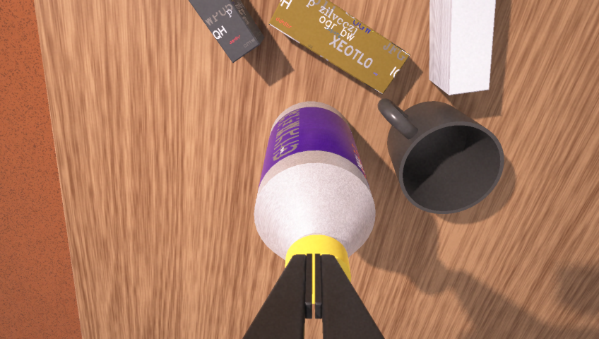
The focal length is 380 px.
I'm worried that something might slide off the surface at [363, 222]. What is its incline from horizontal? 57 deg.
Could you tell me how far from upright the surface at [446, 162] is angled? 90 deg.
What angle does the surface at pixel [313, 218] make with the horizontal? 57 deg.
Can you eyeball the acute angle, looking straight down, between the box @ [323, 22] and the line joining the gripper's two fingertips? 32 deg.
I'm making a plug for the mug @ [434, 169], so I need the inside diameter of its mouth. 6.6 cm.
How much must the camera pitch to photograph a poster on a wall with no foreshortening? 64 deg.
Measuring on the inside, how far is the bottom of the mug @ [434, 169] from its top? 5.2 cm.
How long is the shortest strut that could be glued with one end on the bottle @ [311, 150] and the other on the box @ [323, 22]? 3.1 cm.
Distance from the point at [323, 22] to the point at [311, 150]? 9.4 cm.
